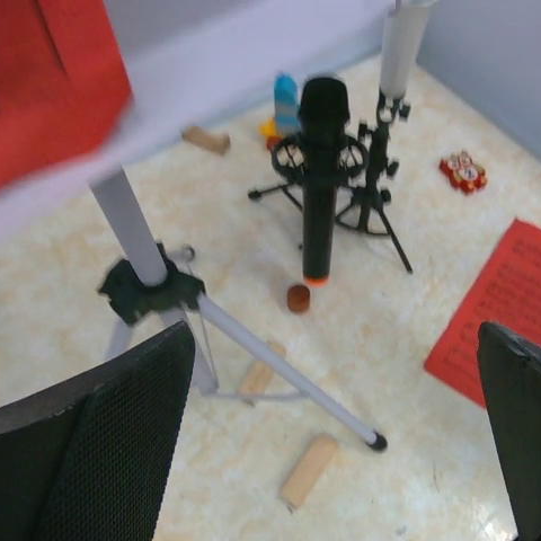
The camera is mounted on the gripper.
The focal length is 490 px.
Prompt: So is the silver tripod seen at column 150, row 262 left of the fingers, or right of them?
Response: left

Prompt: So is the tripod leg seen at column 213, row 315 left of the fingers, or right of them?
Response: left

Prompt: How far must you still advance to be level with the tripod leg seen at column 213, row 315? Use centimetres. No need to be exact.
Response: ~12 centimetres

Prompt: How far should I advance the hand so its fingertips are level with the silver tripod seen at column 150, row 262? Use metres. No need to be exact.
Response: ~0.12 metres

